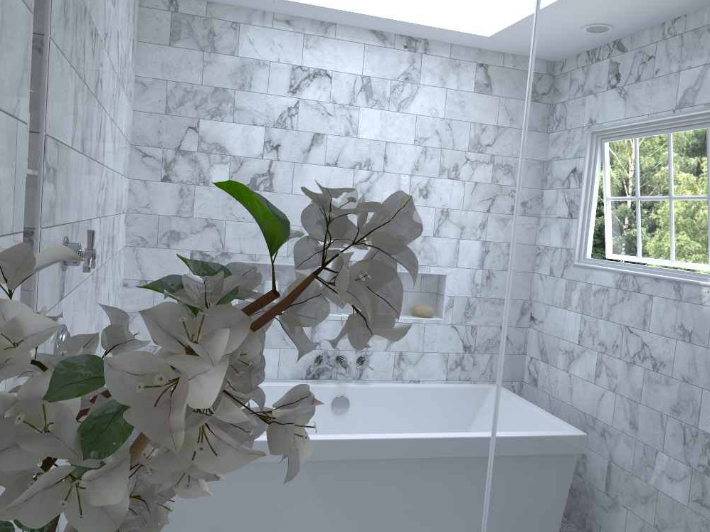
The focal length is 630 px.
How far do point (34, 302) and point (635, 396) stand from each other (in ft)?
12.1

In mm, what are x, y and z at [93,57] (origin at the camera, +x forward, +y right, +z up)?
(4502, -1864, 1484)

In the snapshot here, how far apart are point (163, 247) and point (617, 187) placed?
372cm

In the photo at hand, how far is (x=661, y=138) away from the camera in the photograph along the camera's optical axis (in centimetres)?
481

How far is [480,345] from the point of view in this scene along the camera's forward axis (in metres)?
4.92

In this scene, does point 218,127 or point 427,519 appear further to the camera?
point 218,127

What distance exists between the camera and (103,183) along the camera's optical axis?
460 centimetres

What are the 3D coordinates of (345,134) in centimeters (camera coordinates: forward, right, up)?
(561, -9, 117)

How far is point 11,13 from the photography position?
3.89 meters

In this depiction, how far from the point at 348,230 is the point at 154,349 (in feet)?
15.9

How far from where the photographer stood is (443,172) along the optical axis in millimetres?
5495

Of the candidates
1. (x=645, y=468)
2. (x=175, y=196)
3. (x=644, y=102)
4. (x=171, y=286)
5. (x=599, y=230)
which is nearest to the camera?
(x=171, y=286)

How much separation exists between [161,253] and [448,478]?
297 centimetres

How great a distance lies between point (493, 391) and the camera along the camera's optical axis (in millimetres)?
4700

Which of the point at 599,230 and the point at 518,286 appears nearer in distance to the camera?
the point at 518,286

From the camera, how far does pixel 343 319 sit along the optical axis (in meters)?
5.04

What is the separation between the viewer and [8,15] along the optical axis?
153 inches

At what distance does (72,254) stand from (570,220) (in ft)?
16.6

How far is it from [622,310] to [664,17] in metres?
2.44

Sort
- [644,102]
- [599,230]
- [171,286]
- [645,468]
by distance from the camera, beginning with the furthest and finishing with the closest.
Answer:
[599,230], [644,102], [645,468], [171,286]

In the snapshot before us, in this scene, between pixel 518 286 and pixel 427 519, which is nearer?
pixel 427 519

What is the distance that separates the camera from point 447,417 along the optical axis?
4.62 m

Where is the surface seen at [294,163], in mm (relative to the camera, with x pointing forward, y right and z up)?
(5540, -528, 897)
